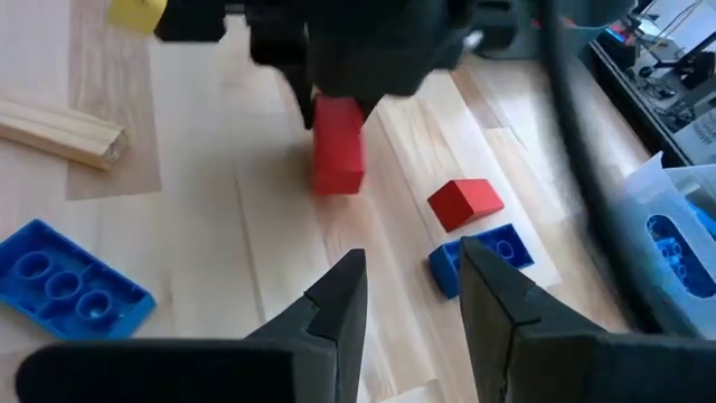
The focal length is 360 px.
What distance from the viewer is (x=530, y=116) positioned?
0.368m

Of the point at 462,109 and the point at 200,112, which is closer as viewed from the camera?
the point at 200,112

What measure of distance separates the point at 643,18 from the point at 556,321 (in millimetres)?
3710

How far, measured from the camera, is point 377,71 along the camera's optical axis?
136 millimetres

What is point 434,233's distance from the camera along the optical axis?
259 millimetres

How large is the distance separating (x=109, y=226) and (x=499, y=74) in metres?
0.377

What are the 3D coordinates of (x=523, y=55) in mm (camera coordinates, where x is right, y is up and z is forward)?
(180, 166, 406)

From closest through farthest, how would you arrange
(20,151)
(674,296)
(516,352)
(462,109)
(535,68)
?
(516,352), (20,151), (674,296), (462,109), (535,68)

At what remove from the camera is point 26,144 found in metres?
0.201

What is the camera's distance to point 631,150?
396 mm

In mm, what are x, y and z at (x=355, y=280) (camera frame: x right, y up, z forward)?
(-2, -18, 83)

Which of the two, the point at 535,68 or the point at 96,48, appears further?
the point at 535,68

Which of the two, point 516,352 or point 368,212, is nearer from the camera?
point 516,352

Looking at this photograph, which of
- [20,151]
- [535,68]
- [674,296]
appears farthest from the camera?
[535,68]

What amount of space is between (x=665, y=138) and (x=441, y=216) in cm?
31.4

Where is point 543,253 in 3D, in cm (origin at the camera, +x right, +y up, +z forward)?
(14.1, -4.0, 28.2)

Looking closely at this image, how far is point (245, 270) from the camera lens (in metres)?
0.205

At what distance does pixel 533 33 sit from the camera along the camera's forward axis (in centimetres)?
36.8

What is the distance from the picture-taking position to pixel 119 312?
0.529ft

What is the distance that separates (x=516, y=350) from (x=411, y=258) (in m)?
0.183

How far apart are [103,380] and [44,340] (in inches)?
6.94

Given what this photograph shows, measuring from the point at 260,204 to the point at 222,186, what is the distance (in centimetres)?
2.6

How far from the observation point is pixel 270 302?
0.201 m
